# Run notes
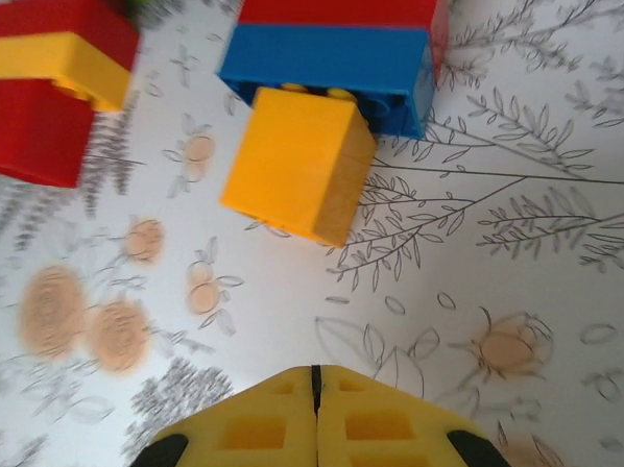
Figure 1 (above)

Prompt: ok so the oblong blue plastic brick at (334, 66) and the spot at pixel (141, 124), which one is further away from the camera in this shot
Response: the spot at pixel (141, 124)

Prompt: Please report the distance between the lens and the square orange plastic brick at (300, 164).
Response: roughly 115 millimetres

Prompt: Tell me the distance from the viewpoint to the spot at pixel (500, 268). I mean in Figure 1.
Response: roughly 121 millimetres

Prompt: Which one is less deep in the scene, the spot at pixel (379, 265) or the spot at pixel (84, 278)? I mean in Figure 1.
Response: the spot at pixel (379, 265)

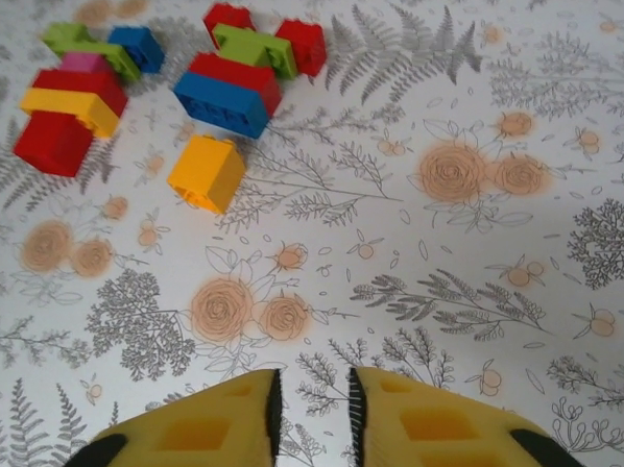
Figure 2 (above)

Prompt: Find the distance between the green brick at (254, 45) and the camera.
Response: roughly 293 millimetres

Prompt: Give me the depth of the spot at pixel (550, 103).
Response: roughly 274 millimetres

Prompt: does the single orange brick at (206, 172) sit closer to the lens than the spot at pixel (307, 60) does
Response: yep

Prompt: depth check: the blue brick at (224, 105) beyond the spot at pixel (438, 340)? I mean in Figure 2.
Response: yep

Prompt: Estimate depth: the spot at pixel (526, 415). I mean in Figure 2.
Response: roughly 210 millimetres

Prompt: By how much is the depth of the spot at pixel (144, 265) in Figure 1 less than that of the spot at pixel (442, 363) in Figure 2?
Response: 59 millimetres

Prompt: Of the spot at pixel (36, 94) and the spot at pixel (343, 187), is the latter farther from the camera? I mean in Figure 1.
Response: nope

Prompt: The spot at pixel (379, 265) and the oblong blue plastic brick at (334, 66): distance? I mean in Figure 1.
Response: roughly 63 millimetres

